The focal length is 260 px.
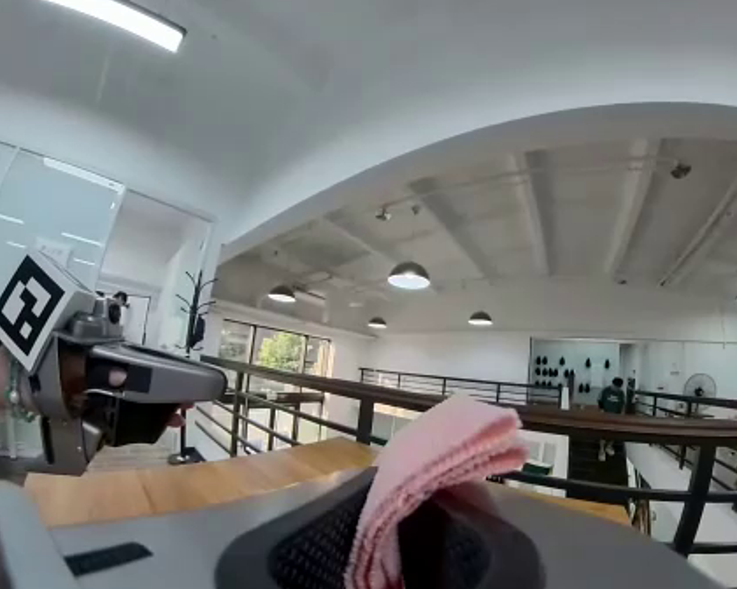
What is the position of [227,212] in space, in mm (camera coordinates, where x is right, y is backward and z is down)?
(-1448, -2618, -868)

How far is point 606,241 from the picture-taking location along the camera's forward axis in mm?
3444

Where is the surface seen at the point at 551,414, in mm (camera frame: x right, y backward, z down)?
(546, -630, 343)

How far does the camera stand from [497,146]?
1105 millimetres

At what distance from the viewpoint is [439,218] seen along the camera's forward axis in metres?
3.94

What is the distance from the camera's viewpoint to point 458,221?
412.3cm

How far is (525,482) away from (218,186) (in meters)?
3.26

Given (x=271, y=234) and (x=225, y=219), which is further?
(x=225, y=219)

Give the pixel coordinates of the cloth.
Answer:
(411,458)

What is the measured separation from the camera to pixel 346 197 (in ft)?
5.57

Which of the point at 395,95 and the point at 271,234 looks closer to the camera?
the point at 395,95

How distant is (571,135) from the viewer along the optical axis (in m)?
0.91

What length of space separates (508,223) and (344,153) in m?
3.23

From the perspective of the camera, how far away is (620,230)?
303.2 cm

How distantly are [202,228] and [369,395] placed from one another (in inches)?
99.84

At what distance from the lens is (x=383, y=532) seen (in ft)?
0.23

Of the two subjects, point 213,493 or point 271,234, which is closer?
point 213,493

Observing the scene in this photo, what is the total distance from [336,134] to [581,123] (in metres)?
1.53
